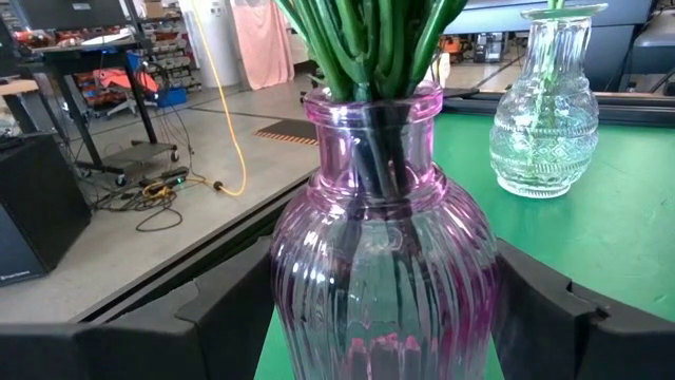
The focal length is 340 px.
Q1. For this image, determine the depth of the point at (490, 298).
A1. 8.3cm

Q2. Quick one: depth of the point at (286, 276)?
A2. 8.0cm

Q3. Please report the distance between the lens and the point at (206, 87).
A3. 581.4cm

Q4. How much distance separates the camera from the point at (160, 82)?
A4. 484.5cm

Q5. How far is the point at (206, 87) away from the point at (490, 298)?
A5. 645.4cm

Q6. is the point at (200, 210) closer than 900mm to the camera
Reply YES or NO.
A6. NO

